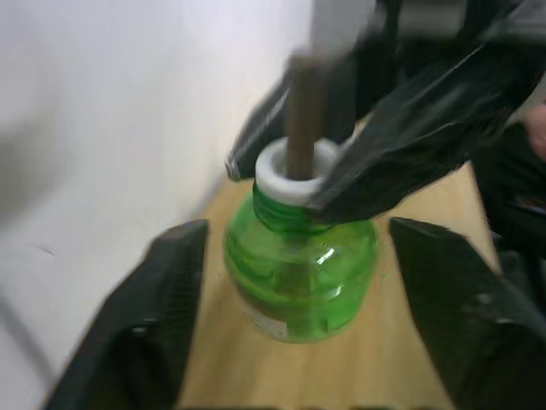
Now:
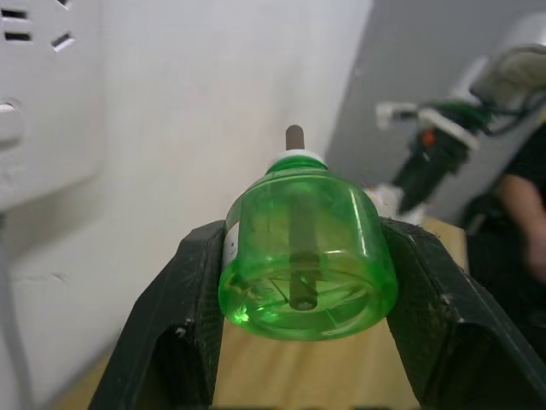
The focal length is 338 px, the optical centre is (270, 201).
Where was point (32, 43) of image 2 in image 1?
out of view
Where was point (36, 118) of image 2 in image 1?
out of view
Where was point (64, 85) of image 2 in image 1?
out of view
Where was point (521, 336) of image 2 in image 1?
on the gripper
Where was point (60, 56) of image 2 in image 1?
out of view
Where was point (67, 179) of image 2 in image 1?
out of view
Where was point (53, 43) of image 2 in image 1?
out of view
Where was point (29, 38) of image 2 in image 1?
out of view
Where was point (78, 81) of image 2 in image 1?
out of view
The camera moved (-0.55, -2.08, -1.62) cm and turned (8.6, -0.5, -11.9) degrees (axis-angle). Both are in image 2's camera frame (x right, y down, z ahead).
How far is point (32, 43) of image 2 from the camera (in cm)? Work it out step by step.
Same point in image 1: out of view, so can't triangulate
Estimated depth ≈ 11.3 cm
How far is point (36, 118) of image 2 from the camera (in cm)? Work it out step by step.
Same point in image 1: out of view, so can't triangulate
Estimated depth ≈ 12.3 cm
